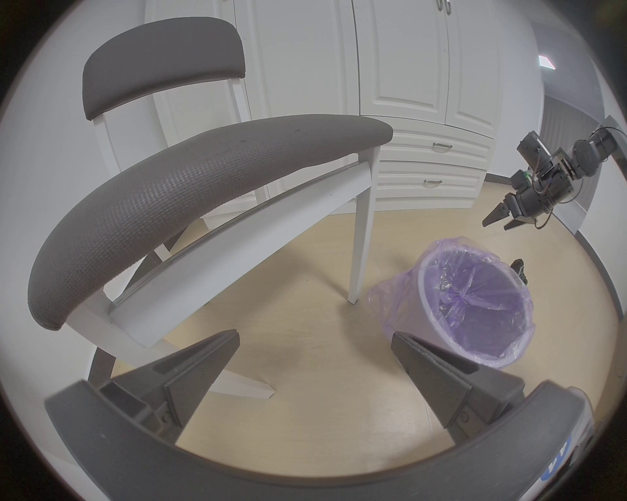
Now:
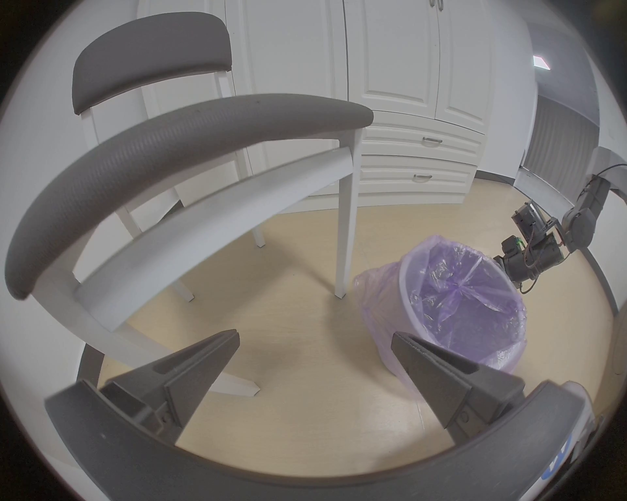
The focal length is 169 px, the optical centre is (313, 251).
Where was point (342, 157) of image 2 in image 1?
[361, 172]
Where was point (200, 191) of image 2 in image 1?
hidden
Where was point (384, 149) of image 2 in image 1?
[395, 155]
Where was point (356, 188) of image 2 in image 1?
[373, 198]
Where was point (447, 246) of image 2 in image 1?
[459, 255]
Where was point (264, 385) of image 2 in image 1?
[278, 388]
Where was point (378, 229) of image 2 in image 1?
[389, 235]
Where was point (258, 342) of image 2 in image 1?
[273, 346]
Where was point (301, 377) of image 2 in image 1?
[315, 380]
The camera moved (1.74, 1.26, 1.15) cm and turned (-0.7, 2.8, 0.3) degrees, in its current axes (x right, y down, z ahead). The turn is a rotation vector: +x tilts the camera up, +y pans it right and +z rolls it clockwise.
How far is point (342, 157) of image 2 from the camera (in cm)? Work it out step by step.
Same point in image 1: (361, 172)
Lens distortion: too large to triangulate
Depth by eye ≈ 20.0 cm
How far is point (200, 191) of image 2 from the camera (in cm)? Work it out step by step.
Same point in image 1: hidden, so can't triangulate
Depth by eye ≈ 67.0 cm
